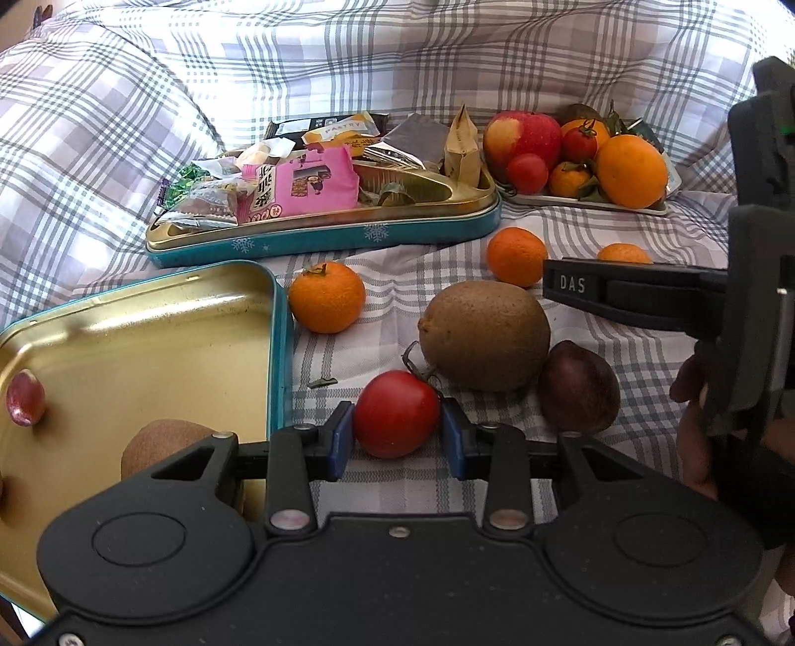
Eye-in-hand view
In the camera's frame, moving the red tomato @ (396, 414) to where the brown kiwi @ (484, 335) is takes 4 cm right, 3 cm up and 1 cm forward.
In image terms, the vertical direction the checked cloth @ (347, 69) must move to reach the dark purple fruit @ (578, 387) is down.
For the checked cloth @ (347, 69) versus the open gold tin lid in the camera frame, the vertical direction is up.
